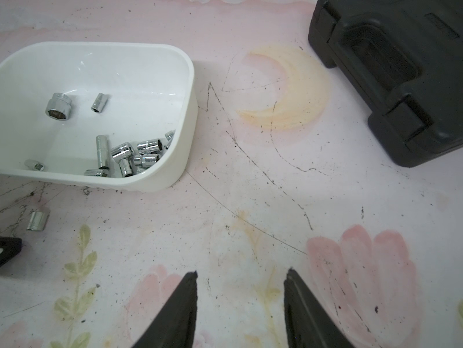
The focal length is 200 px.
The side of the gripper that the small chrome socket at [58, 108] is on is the left.
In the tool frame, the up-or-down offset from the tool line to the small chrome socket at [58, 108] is 4 centimeters up.
